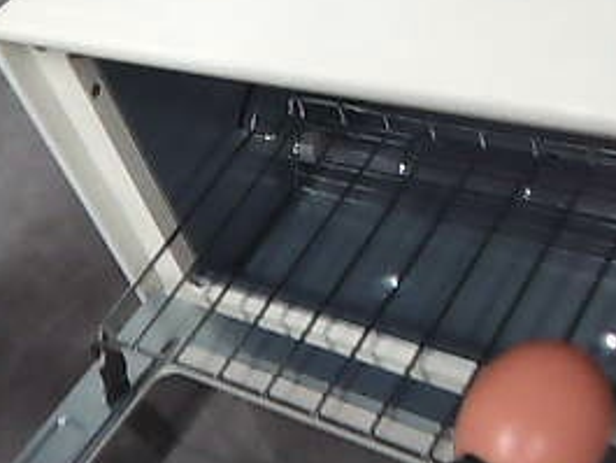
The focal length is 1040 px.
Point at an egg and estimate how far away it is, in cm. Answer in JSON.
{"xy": [538, 417], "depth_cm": 33.5}
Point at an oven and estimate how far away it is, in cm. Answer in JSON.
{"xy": [466, 52], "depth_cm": 29.9}
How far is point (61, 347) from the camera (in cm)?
56.3
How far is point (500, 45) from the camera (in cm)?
29.6
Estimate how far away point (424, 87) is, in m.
0.29
